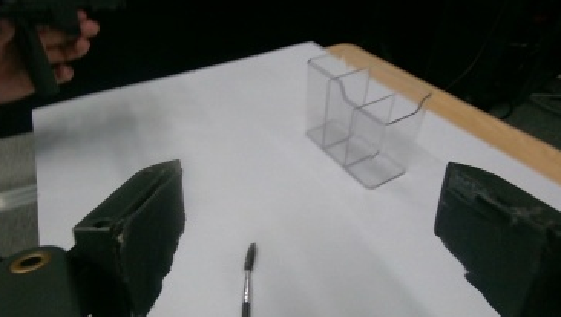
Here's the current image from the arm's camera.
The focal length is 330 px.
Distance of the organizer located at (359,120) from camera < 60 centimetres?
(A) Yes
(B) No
A
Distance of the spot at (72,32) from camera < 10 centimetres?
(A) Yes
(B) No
B
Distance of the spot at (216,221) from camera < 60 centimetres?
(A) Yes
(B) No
A
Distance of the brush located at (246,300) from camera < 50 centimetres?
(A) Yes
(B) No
A
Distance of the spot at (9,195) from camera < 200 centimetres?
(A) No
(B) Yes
B
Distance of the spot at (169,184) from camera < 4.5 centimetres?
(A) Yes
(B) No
B
